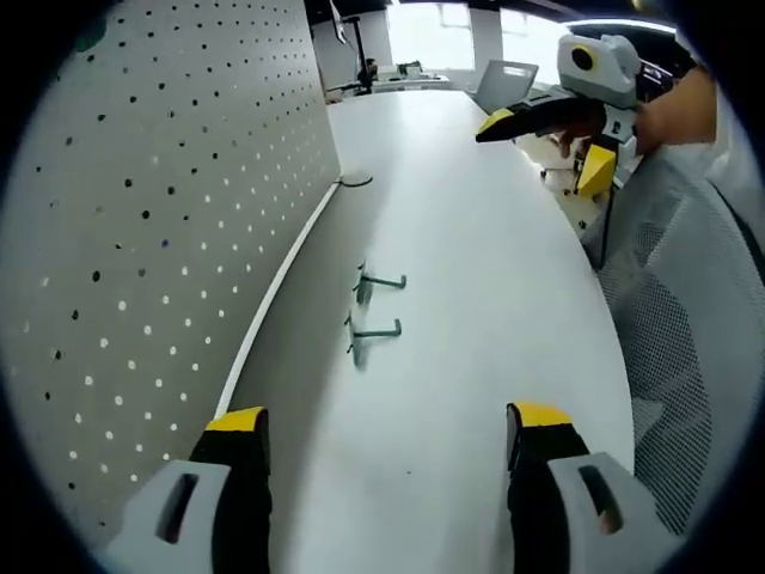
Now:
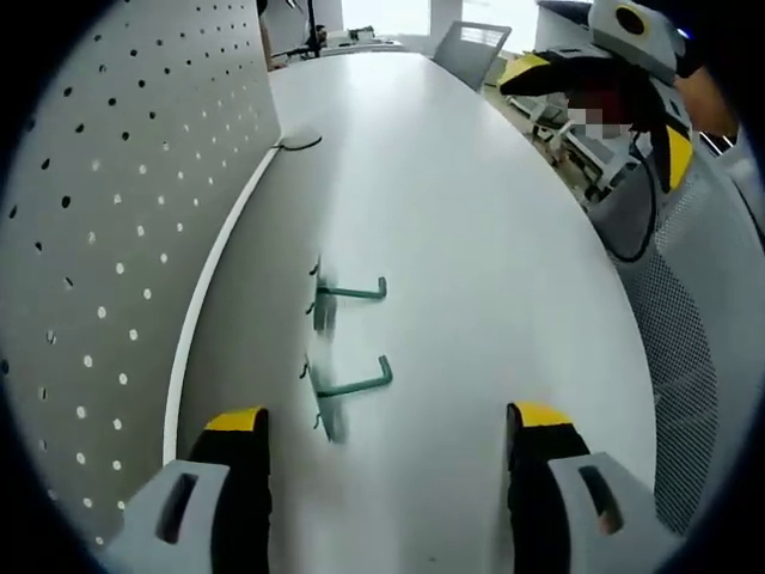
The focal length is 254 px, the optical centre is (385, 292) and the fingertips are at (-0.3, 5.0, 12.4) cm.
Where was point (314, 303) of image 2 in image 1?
[359, 285]
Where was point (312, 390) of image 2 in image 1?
[350, 331]
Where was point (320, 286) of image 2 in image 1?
[364, 275]
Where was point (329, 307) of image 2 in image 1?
[367, 291]
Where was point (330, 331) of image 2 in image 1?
[366, 306]
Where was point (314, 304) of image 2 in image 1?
[359, 286]
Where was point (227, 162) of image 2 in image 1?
[288, 185]
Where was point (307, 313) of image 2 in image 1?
[353, 290]
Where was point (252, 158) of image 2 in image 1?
[319, 191]
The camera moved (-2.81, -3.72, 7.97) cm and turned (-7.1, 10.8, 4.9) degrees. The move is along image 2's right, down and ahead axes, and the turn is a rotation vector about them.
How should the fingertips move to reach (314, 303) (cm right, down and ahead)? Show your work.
Match in image 1: (359, 285)
Lens distortion: small
Without the rotation = (359, 285) rotated by (7.1, -10.8, -4.9) degrees = (307, 257)
Disparity in y = 257 - 303 = -46 px
Pixels from centre = 257 - 292 = -35 px
Depth = (focal length * move down - pixels from centre * move ahead) / disparity = (254 * (-3.72) - (-35) * 7.97) / (-46) = (-944.88 - (-278.95)) / (-46) = -665.93 / (-46) = 14.5 cm
Right of the camera = (x - centre x) * depth / focal length = (314 - 385) * 14.5 / 254 = -4.1 cm
Down from the camera = (y - centre y) * depth / focal length = (303 - 292) * 14.5 / 254 = 0.6 cm
From the fingertips = (right, down, depth) - fingertips = (-4.1, 0.6, 14.5) - (-0.3, 5.0, 12.4) = (-3.8, -4.4, 2.1) cm
Would closing now pinch that exact spot? no
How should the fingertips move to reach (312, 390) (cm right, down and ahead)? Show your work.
Match in image 1: (350, 331)
Lens distortion: small
Without the rotation = (350, 331) rotated by (7.1, -10.8, -4.9) degrees = (302, 305)
Disparity in y = 305 - 390 = -85 px
Pixels from centre = 305 - 292 = 13 px
Depth = (focal length * move down - pixels from centre * move ahead) / disparity = (254 * (-3.72) - 13 * 7.97) / (-85) = (-944.88 - 103.61) / (-85) = -1048.49 / (-85) = 12.3 cm
Right of the camera: about -3.9 cm
Down from the camera: about 5.2 cm
From the fingertips = (right, down, depth) - fingertips = (-3.9, 5.2, 12.3) - (-0.3, 5.0, 12.4) = (-3.6, 0.2, -0.1) cm
Would closing now pinch that exact spot? maybe
